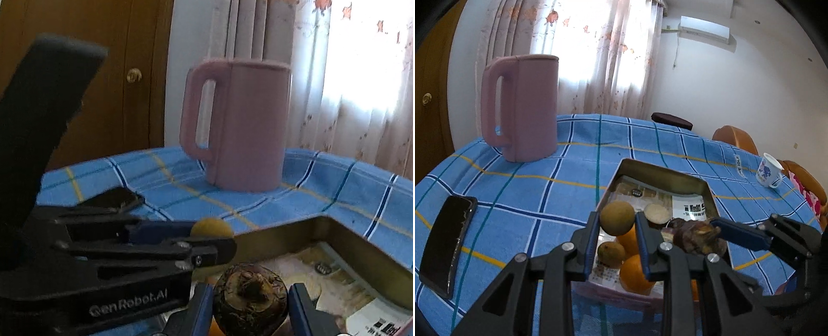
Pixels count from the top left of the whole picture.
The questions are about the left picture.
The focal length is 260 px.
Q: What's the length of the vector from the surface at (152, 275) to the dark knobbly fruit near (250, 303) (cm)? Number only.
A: 4.7
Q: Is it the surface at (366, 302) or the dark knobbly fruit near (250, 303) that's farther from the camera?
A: surface at (366, 302)
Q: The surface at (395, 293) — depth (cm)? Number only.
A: 16.7
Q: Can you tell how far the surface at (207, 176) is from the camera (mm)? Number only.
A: 453
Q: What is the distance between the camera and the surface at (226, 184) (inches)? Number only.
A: 16.8
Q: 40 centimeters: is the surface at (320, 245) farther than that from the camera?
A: no
